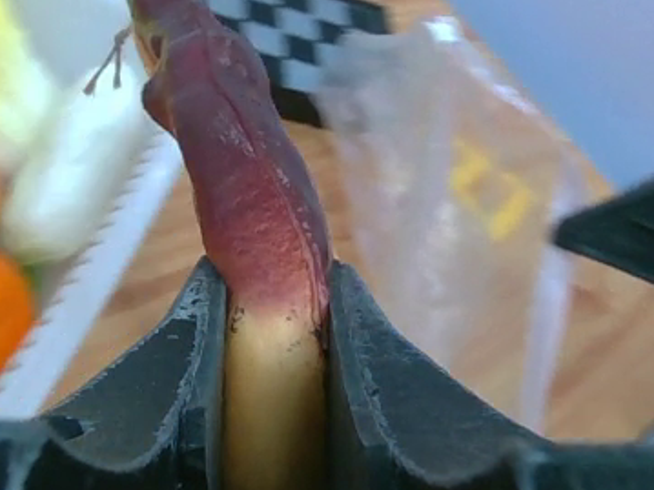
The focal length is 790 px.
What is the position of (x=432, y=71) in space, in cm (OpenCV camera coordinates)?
(4.9, -8.1, 36.7)

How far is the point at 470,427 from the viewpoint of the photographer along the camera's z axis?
0.08 m

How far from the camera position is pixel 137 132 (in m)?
0.44

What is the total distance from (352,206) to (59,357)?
14.24 inches

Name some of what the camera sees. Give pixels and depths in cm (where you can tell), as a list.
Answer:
- bun (239,155): 13.0 cm
- bag (452,212)

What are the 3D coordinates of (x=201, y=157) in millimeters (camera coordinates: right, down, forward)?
(-21, -15, 131)

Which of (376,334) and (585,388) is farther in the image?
(585,388)

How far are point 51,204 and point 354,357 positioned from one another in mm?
361

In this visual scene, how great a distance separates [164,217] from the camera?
56.4 centimetres

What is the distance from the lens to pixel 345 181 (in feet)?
2.17

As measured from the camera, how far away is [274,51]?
0.66m

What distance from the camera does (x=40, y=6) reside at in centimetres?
46.0

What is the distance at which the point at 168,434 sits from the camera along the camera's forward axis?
73mm

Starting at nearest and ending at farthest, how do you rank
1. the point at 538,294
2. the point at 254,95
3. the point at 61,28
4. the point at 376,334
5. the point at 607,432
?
the point at 376,334 < the point at 254,95 < the point at 538,294 < the point at 61,28 < the point at 607,432

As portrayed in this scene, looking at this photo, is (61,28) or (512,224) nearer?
(512,224)

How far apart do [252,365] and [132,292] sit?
1.382 ft

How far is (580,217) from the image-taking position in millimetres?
370
